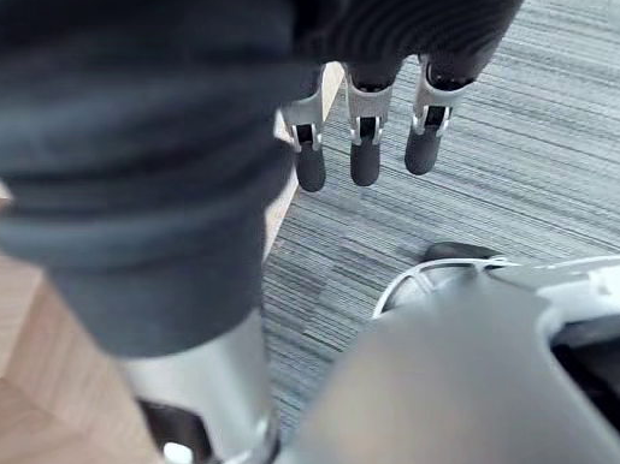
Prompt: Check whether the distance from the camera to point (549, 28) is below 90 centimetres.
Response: Yes.

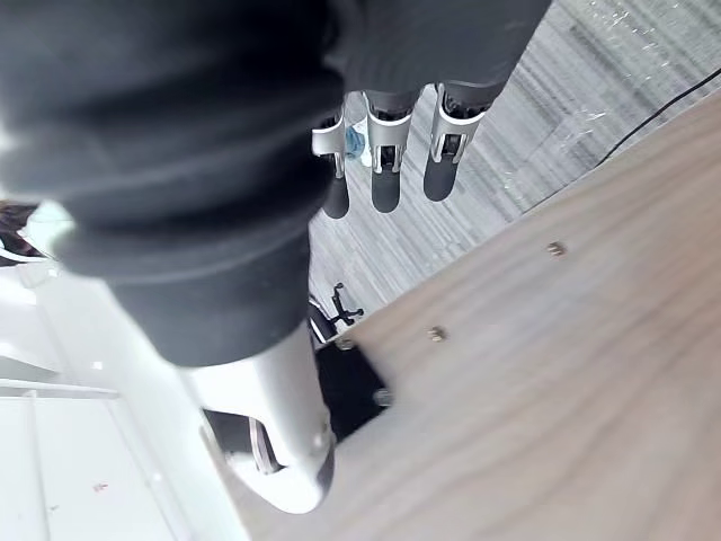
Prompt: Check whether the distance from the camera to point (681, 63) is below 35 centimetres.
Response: No.

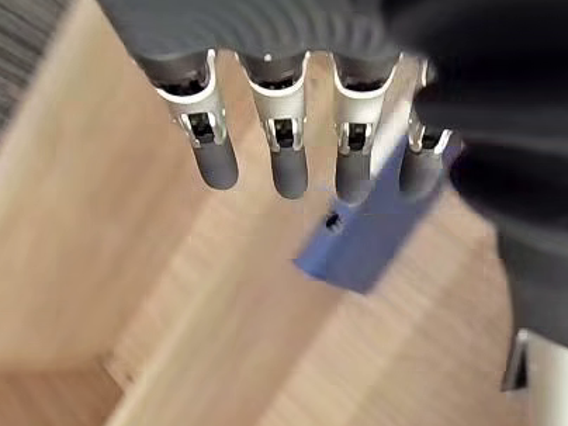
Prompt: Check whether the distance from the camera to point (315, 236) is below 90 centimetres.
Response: Yes.

